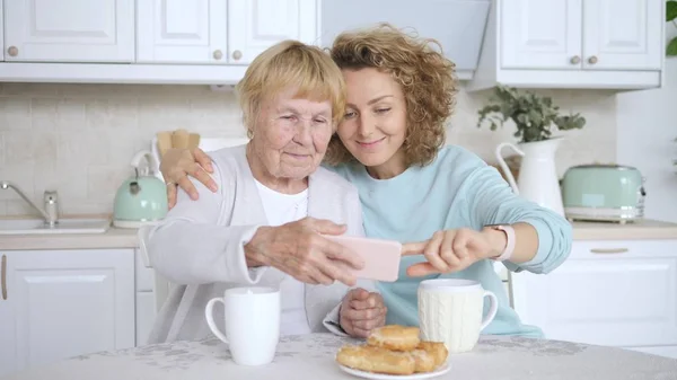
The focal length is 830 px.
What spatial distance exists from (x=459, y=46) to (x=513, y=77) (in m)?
0.27

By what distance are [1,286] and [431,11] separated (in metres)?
1.93

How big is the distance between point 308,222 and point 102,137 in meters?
2.34

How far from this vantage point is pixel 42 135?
338 centimetres

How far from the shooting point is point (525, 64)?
10.8 ft

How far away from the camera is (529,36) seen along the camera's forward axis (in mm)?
3291

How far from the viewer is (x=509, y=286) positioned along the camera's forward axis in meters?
1.94

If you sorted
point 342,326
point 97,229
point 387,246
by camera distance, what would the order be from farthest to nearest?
point 97,229 → point 342,326 → point 387,246

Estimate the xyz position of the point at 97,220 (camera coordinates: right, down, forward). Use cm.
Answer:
(-96, 12, 328)

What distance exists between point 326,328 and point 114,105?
6.87 ft

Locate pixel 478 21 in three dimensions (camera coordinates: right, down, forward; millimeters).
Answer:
(572, -684, 3365)

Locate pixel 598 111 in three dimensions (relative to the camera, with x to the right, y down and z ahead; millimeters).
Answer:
(1181, -359, 3756)

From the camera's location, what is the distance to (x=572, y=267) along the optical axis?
3117mm

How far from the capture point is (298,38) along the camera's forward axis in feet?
10.4

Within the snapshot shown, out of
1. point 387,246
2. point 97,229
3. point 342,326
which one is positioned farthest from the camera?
point 97,229

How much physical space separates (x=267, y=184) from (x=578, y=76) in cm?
200

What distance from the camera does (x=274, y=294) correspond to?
4.04ft

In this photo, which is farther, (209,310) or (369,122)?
(369,122)

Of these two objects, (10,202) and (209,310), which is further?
(10,202)

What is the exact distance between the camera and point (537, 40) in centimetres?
329

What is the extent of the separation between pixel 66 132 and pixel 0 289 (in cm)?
82

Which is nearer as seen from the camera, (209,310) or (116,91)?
(209,310)

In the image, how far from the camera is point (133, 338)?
9.41ft
